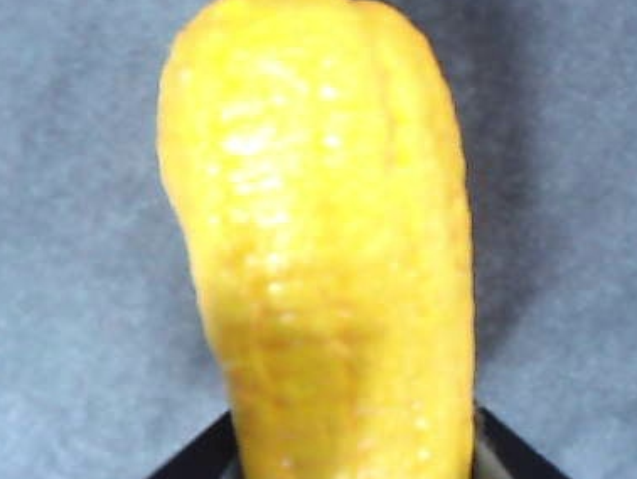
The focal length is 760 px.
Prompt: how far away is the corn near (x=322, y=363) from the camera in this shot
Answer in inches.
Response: 3.8 inches.

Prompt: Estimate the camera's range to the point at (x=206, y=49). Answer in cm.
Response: 9.6 centimeters.

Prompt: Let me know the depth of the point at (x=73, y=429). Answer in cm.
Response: 14.4 centimeters.

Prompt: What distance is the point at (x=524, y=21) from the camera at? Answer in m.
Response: 0.127 meters.

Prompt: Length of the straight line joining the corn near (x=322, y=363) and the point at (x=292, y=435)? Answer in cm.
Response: 1.1 centimeters.

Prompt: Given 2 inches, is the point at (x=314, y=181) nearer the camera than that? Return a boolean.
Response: False

